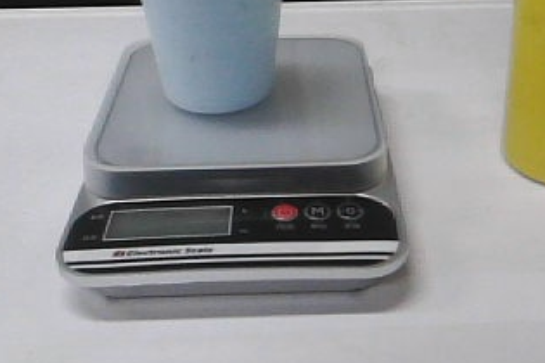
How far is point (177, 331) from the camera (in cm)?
34.0
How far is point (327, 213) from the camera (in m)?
0.376
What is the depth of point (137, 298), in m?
0.355
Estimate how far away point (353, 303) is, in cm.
35.3
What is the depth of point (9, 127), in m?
0.497
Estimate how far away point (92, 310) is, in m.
0.352
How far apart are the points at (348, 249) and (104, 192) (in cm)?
11.6
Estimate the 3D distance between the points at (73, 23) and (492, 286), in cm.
40.3
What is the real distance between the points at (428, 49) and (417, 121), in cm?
10.8
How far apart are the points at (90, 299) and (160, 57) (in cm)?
11.8
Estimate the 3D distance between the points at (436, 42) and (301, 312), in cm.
29.0
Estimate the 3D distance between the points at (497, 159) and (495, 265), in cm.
8.4
